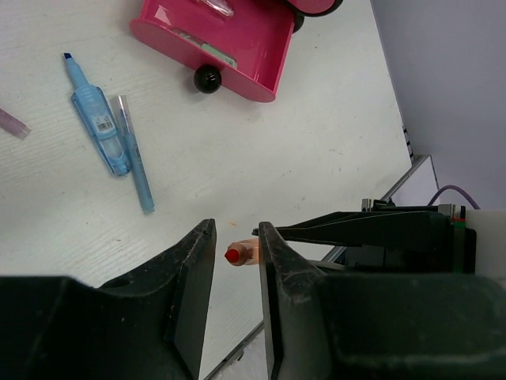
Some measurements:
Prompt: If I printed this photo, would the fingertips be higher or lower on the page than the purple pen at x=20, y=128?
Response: Lower.

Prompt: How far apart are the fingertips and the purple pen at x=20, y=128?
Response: Roughly 8.7 in.

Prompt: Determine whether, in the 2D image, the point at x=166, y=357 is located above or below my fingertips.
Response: Below.

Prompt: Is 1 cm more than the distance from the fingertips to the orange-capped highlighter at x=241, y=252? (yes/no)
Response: No

